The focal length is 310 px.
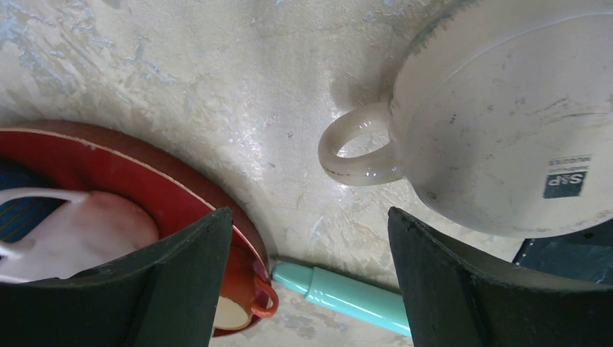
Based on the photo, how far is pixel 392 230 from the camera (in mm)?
143

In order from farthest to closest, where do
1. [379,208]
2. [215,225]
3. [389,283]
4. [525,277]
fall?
[389,283]
[379,208]
[215,225]
[525,277]

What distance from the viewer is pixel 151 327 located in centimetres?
7.5

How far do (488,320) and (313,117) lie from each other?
0.503ft

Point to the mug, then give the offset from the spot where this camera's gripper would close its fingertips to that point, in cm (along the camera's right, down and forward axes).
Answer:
[506,123], offset (5.9, -4.2, -5.6)

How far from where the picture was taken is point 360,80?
0.178 metres

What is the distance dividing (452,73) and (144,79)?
184 mm

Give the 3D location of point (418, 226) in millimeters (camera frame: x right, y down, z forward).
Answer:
(39, 18, 114)

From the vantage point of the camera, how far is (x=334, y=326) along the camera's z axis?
37.3cm

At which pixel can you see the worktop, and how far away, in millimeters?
[217,72], 188 millimeters

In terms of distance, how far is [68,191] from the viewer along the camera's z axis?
237 mm

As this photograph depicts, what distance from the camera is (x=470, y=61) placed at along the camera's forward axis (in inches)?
3.45

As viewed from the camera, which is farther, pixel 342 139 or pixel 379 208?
pixel 379 208

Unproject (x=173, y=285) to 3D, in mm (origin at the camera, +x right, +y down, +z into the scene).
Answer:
(-38, 29, 86)

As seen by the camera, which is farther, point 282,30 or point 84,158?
point 84,158

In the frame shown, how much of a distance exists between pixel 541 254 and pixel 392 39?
205mm

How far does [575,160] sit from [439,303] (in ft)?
0.197

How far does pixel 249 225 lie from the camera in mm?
261

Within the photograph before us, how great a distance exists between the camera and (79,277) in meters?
0.071
